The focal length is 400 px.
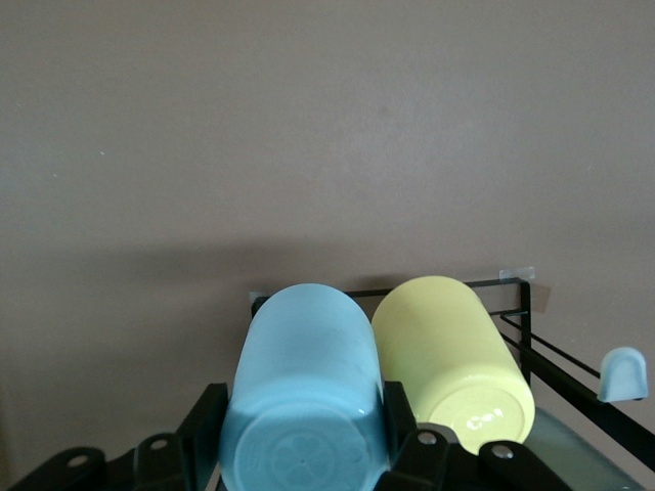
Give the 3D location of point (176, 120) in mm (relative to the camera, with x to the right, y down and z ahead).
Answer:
(-119, -100, 303)

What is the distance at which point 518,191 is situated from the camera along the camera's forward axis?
327 mm

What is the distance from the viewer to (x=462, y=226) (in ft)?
1.077

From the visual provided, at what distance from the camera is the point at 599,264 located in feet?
1.118

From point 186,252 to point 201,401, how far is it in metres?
0.197

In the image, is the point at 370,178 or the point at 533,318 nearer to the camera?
the point at 370,178

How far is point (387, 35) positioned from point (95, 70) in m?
0.222

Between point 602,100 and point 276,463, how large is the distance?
0.362m

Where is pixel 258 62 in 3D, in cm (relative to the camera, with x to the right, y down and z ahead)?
(-5.5, -14.3, 30.1)

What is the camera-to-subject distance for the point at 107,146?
303 mm

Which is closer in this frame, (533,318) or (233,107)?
(233,107)

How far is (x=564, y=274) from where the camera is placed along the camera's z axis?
13.37 inches

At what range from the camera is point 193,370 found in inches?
13.05

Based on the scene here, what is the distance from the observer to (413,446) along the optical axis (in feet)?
0.358

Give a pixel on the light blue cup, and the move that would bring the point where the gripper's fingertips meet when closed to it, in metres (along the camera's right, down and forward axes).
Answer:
[301, 393], offset (0.001, -0.015, -0.035)

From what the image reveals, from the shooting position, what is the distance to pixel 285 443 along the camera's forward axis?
0.128 m

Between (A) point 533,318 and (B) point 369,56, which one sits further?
(A) point 533,318

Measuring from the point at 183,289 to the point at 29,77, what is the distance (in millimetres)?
195

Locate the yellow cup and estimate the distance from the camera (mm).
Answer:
[455,359], 182 mm
